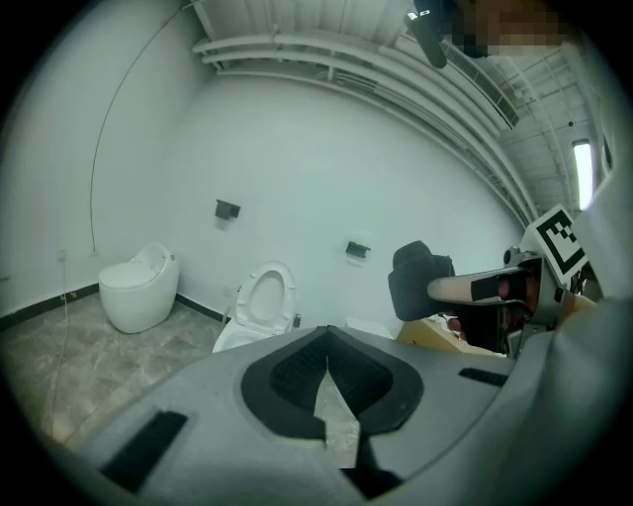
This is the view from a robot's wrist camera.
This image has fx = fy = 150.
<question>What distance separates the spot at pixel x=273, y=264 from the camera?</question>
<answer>0.93 m</answer>
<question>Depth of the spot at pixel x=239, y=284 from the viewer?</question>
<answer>1.21 m</answer>
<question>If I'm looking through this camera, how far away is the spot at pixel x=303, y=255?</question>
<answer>1.24 m</answer>
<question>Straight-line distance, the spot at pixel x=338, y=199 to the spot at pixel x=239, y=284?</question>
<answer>1.14 m</answer>
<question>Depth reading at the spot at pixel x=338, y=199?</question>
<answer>1.21 m</answer>
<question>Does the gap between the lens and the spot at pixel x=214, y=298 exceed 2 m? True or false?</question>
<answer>false</answer>
